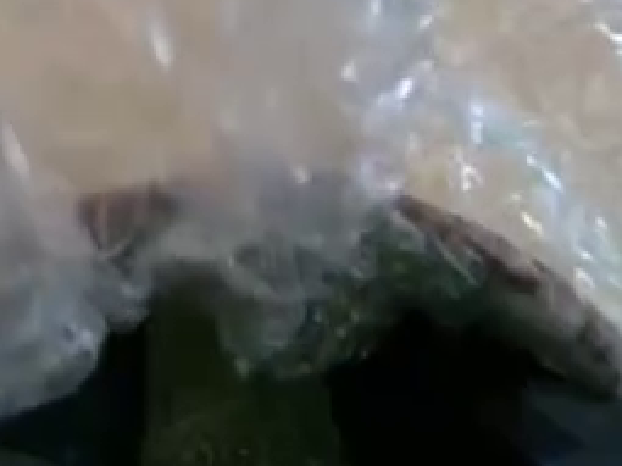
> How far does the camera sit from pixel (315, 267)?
About 9.1 cm.
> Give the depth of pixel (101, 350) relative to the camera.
About 7.7 cm.
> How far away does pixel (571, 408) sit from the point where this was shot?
About 7.2 cm.
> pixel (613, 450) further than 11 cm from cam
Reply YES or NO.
NO.
